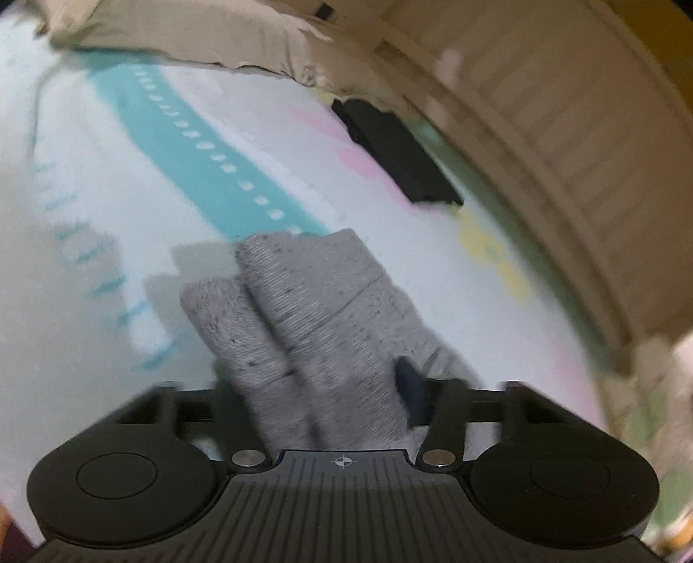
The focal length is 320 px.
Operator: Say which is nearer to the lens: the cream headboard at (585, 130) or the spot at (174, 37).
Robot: The spot at (174, 37).
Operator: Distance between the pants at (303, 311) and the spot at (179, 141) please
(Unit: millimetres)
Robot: 170mm.
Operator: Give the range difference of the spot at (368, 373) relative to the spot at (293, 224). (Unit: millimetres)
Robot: -76mm.
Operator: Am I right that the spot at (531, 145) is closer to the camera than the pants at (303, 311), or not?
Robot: No.
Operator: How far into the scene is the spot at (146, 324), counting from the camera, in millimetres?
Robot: 112mm.
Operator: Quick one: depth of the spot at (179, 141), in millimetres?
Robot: 199mm.
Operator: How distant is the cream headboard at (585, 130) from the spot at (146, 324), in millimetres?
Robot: 1442mm.
